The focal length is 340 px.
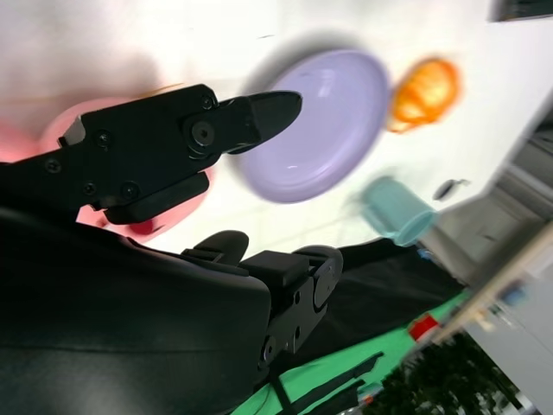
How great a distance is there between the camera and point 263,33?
0.300m

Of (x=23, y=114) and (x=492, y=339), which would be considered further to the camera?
(x=492, y=339)

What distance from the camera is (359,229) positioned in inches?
25.68

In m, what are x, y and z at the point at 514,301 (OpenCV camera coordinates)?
(1.467, 0.569, 2.098)

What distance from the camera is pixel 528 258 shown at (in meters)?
1.783

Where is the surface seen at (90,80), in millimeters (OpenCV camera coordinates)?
(-143, -98, 256)

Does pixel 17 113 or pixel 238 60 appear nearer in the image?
pixel 17 113

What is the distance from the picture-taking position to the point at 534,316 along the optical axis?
206.6 centimetres

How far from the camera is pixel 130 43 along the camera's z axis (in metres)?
0.253

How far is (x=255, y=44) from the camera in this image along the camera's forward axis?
11.93 inches

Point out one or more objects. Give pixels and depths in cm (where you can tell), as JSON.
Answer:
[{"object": "pink doll", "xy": [169, 213]}, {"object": "plate", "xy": [324, 120], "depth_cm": 40.5}]

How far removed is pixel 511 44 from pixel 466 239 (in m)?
1.741

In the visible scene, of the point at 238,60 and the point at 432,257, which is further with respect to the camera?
the point at 432,257

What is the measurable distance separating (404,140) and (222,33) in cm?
34.4

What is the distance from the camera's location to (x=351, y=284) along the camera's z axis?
0.989 m

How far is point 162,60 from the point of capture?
0.895ft

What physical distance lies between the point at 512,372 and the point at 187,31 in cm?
282.8

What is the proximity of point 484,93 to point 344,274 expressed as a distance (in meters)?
0.605
